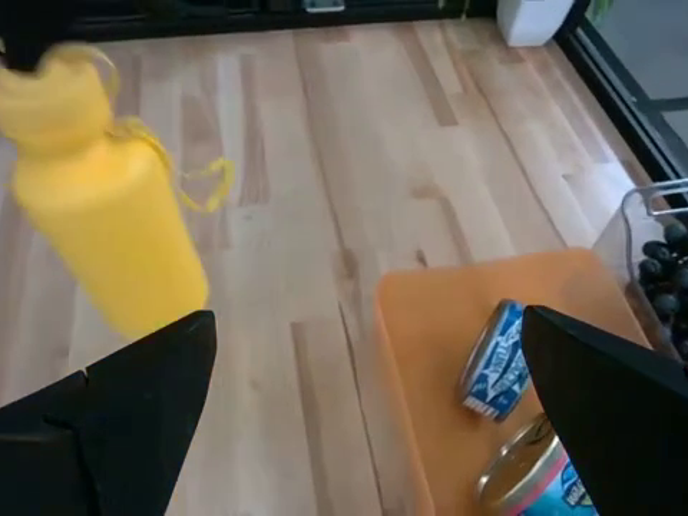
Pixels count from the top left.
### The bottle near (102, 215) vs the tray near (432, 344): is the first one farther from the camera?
no

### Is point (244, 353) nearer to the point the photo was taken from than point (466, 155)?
yes

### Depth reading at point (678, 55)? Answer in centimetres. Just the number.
209.5

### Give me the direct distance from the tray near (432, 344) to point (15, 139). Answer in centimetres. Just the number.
31.1

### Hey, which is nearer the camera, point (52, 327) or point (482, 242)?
point (52, 327)

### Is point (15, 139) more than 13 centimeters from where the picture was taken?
yes

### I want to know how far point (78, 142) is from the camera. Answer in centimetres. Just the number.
20.2

